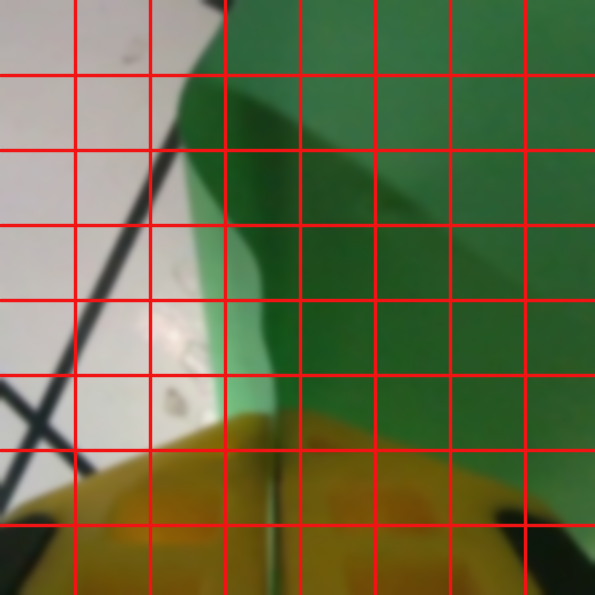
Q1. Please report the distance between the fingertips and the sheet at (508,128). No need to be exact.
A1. Approx. 61mm.

